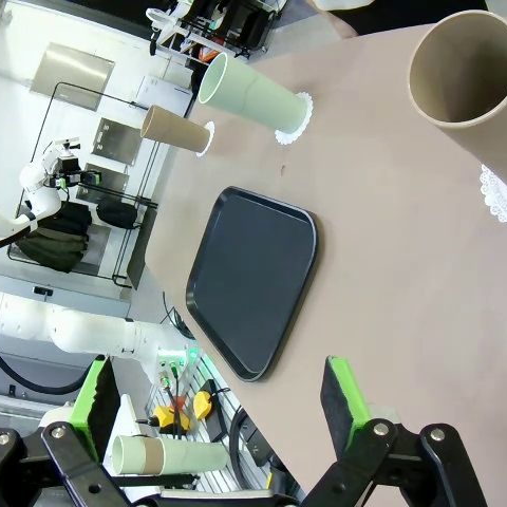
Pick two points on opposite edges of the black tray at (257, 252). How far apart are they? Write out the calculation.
True size ≈ 26.5 cm
Opposite edges: (221, 354), (276, 200)
Size in pixels = √((276 − 221)² + (354 − 200)²) = 164 px
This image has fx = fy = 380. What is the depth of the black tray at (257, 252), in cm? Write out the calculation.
Distance from the camera = focal length × true size / size in pixels = 380 × 26.5 / 164 = 61.4 cm
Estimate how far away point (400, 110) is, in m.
0.393
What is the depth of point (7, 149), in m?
3.681
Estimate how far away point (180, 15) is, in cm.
256.9
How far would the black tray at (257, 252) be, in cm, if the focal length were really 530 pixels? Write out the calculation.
Distance from the camera = focal length × true size / size in pixels = 530 × 26.5 / 164 = 85.6 cm
